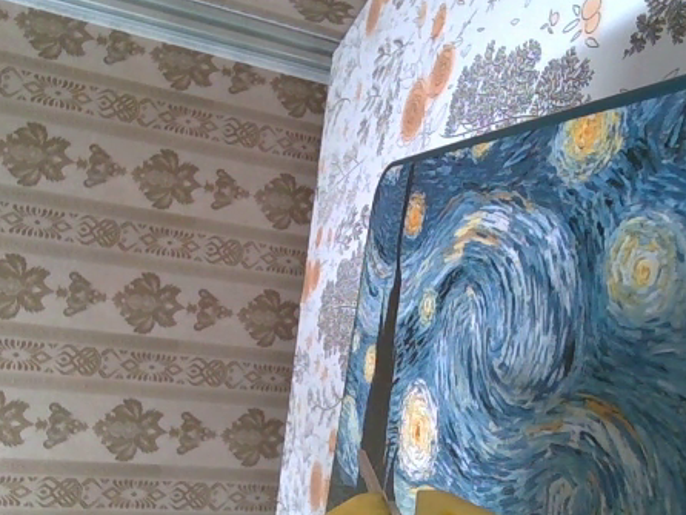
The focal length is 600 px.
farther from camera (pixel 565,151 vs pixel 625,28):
pixel 625,28
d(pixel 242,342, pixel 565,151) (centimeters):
63.6
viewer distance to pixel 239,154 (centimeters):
73.4
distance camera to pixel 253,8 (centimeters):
69.9
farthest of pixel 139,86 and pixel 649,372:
pixel 139,86
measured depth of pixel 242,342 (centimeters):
71.5
